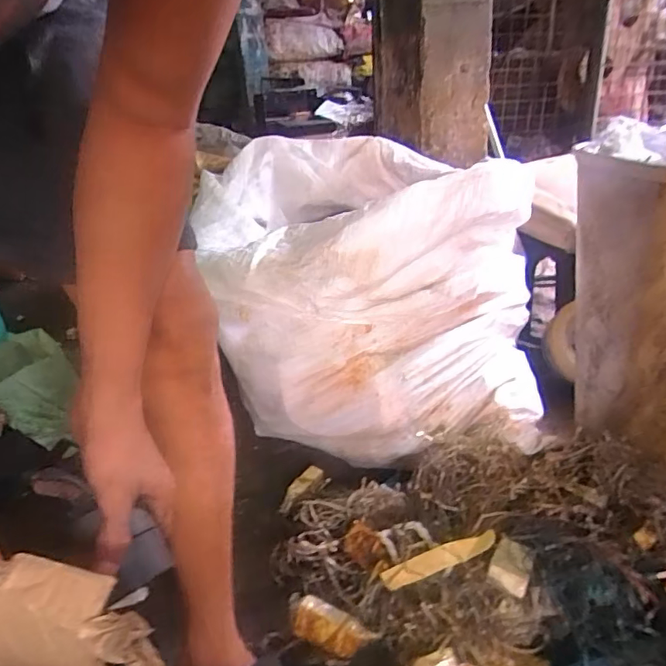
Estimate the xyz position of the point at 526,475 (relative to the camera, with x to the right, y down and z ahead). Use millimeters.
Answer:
(269, 198, 729)

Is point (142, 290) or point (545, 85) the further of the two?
point (545, 85)

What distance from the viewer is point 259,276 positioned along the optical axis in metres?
0.781

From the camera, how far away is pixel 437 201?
69.9 centimetres

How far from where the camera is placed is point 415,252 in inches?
28.35

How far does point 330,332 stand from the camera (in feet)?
2.558

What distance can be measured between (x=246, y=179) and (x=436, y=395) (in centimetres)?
67.2

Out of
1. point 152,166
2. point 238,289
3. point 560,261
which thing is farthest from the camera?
point 560,261

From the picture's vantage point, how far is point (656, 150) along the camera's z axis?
0.676 meters

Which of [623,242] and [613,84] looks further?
[613,84]

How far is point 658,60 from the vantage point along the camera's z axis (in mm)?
1978

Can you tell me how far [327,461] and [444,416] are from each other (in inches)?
8.59

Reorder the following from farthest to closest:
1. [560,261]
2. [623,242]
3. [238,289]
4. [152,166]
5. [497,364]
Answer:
[560,261], [497,364], [238,289], [623,242], [152,166]

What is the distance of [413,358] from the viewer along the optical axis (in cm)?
80.3

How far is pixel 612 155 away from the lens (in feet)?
2.326

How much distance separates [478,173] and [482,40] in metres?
0.894

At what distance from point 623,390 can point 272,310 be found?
1.655 ft

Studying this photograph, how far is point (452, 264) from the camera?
2.534ft

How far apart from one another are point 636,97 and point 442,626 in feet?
6.856

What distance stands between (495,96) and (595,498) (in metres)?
1.457

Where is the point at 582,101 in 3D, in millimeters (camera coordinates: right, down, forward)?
(886, -820, 1857)

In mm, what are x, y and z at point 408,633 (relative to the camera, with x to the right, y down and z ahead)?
(85, 336, 586)

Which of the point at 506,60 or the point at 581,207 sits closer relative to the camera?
the point at 581,207
